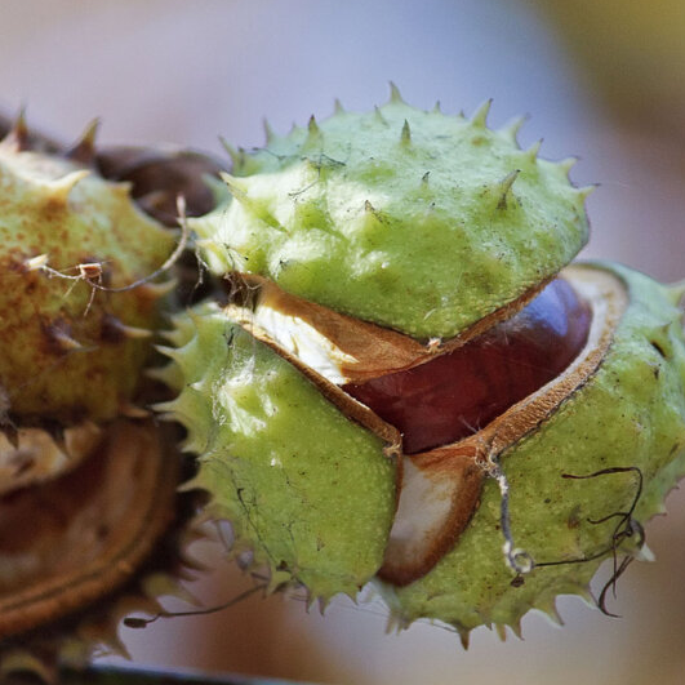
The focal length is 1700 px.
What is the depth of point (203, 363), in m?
0.168
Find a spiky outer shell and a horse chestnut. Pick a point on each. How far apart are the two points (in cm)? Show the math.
Spiky outer shell: pixel (351, 470), depth ≈ 16.2 cm
Horse chestnut: pixel (426, 370), depth ≈ 16.4 cm
Offset in the image plane ≈ 1.2 cm
Depth offset = 16.4 − 16.2 = 0.2 cm
Distance = √(offset in the image plane² + depth offset²) = √(1.2² + 0.2²) = 1.2 cm
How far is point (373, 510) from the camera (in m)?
0.164
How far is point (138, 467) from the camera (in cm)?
18.7
